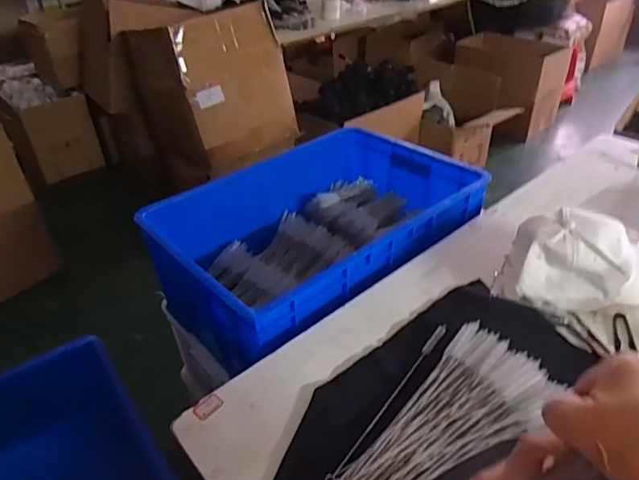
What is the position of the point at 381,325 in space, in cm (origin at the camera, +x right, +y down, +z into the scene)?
(9.1, 12.7, 72.0)

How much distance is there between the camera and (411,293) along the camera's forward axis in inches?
30.34

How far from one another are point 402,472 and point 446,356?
16.9cm

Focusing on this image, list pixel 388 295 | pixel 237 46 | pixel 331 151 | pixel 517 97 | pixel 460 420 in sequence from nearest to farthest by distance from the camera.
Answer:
pixel 460 420, pixel 388 295, pixel 331 151, pixel 237 46, pixel 517 97

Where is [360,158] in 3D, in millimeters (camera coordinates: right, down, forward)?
(103, -208, 1229)

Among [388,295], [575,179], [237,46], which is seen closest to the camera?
[388,295]

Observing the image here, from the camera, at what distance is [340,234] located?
3.561ft

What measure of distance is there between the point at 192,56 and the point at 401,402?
53.78 inches

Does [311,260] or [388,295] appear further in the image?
[311,260]

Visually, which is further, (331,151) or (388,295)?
(331,151)

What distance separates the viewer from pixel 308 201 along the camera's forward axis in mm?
1163

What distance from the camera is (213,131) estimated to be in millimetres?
1674

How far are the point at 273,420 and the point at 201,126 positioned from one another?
1280mm

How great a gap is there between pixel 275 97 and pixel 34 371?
1178 millimetres

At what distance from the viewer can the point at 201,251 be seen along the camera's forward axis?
101.1cm

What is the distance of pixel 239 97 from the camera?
1.66 metres

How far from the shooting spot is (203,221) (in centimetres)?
99.9

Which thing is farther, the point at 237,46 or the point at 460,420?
the point at 237,46

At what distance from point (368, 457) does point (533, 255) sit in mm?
376

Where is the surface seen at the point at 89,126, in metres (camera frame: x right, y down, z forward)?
(-1.121, -0.555, 2.312)

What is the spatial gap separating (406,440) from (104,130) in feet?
6.76

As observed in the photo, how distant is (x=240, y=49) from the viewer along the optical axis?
1.63 meters

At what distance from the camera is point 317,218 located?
1.12m
